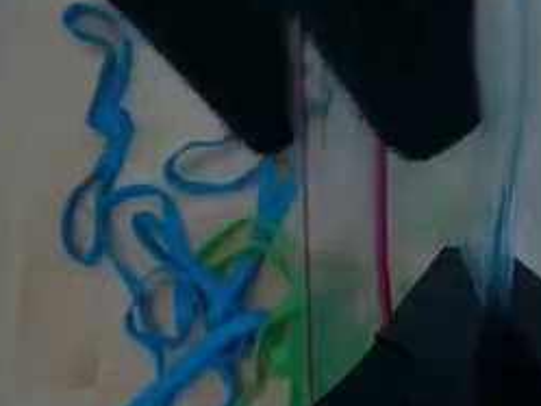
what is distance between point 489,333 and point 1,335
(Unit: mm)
296
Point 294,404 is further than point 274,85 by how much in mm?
145
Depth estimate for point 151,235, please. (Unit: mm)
315
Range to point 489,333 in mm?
80
